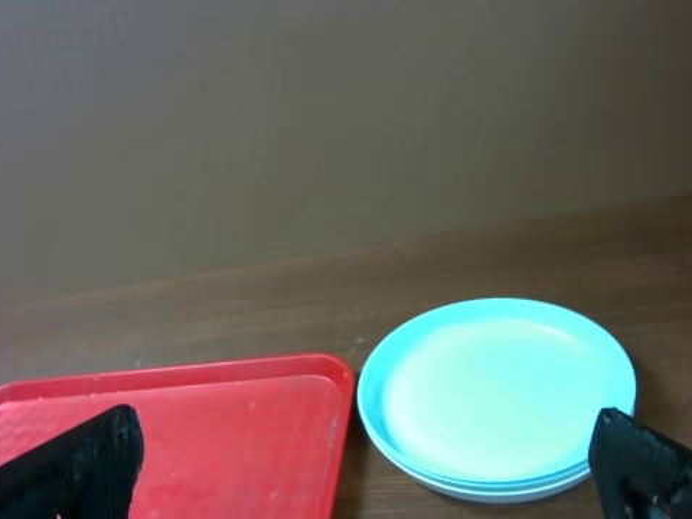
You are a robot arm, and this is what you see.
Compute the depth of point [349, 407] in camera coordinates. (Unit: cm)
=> 34.8 cm
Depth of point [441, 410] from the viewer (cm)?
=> 33.1 cm
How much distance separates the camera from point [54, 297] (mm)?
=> 659 mm
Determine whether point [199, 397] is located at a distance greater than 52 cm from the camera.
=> no
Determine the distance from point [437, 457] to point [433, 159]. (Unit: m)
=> 0.363 m
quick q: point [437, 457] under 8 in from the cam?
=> no
